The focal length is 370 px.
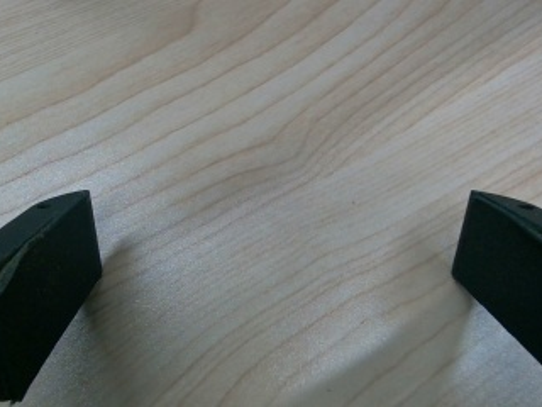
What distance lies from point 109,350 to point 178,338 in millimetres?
22

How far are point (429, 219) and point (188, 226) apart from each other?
88 millimetres

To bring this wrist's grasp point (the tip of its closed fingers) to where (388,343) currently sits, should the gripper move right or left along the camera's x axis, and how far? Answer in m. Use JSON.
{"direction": "right", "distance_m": 0.036}

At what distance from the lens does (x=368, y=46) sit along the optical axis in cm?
17.4

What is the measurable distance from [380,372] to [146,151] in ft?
0.37

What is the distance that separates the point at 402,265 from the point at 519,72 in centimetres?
11.4

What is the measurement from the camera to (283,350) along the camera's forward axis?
11.7 cm

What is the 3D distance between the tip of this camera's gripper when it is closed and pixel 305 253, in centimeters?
2.2

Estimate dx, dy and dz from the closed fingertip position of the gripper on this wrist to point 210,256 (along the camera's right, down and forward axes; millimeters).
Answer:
(-23, 11, 13)

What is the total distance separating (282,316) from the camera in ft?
0.40

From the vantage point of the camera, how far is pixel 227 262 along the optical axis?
0.13m

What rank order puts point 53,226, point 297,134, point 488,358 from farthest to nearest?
point 297,134 → point 488,358 → point 53,226

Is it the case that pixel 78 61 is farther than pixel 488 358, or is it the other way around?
pixel 78 61

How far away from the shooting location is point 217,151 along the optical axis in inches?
5.70

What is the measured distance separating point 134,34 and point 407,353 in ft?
0.56

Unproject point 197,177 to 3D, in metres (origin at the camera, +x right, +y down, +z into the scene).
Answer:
(-0.028, -0.010, 0.139)

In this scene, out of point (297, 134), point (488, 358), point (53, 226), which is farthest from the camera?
point (297, 134)

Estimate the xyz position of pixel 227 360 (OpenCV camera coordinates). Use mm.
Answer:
(-14, 49, 114)

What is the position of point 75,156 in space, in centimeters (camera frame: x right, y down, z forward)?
(-7.6, -1.8, 13.8)

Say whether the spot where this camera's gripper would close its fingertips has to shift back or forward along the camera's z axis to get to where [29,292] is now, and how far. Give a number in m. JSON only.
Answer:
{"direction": "back", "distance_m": 0.047}

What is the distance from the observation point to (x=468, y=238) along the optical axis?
9.3 centimetres

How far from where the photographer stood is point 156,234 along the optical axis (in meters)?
0.13

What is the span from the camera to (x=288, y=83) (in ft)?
0.53

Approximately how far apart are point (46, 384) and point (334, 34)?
0.18 meters

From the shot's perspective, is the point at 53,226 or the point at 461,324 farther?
the point at 461,324

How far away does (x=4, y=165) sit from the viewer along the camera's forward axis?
13.4cm
